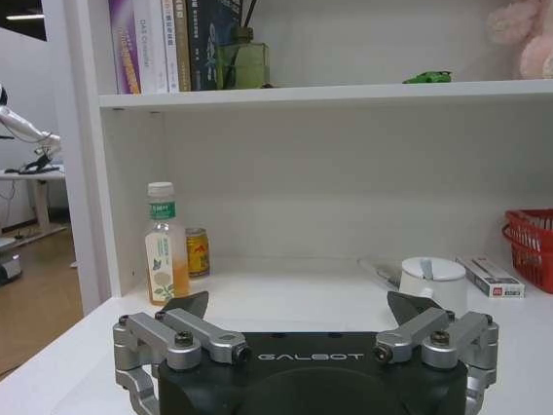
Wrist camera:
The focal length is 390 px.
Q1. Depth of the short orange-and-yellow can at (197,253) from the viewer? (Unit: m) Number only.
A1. 0.744

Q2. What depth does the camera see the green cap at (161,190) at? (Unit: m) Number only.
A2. 0.616

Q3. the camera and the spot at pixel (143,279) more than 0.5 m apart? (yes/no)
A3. Yes.

